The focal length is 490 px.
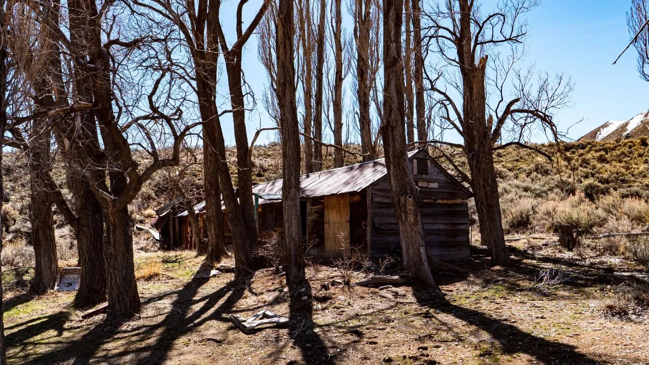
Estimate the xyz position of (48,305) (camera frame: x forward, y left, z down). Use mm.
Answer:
(10414, 5854, 2607)

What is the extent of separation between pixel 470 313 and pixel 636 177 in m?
23.9

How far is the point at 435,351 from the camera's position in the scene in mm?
6070

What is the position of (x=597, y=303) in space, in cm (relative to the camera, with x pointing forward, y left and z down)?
(741, -412, 183)

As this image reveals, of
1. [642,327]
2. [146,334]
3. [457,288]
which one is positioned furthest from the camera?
[457,288]

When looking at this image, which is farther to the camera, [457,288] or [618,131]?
[618,131]

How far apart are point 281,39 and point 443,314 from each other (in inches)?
298

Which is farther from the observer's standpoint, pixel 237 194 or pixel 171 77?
pixel 237 194

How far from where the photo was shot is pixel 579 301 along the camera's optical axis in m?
7.71

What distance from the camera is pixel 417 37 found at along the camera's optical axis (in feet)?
65.8

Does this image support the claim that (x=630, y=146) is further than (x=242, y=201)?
Yes

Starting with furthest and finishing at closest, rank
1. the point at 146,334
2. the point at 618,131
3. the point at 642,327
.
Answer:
the point at 618,131, the point at 146,334, the point at 642,327

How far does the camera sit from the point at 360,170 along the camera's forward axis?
50.8ft

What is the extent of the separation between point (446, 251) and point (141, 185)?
8.86 meters

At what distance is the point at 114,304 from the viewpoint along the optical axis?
29.1 feet

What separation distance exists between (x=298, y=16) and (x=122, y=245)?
554 inches

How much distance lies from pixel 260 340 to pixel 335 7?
21519mm

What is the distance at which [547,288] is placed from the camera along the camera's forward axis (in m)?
8.88

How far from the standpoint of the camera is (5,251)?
16906 millimetres

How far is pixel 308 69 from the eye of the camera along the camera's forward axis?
2491cm

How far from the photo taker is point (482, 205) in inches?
551

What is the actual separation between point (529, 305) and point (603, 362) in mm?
2779

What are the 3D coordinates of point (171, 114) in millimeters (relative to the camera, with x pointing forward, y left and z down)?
(8312, 2587, -1146)
